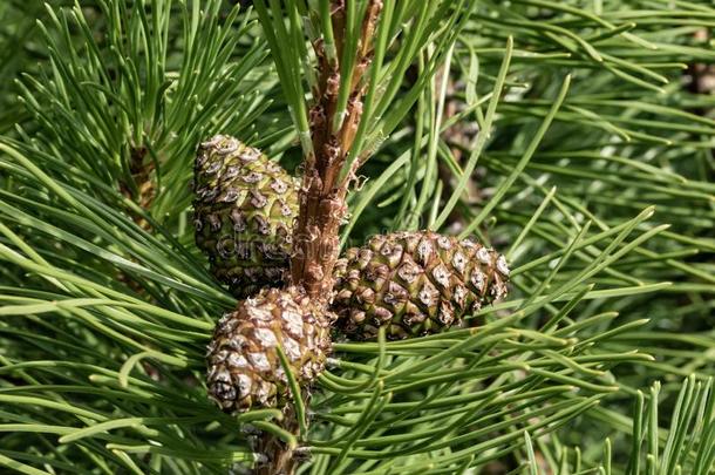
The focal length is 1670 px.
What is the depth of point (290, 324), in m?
0.418
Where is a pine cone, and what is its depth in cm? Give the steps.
Position in the image: (414, 283)
Endpoints: (334, 297), (508, 269)
Size in the image = √((508 - 334)² + (297 - 269)²) = 176 px
Physical size ≈ 4.7 cm
Distance from the camera = focal length · physical size / size in the image = 1670 · 4.7 / 176 = 44.6 cm
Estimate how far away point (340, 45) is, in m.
0.407
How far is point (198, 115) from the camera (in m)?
0.507
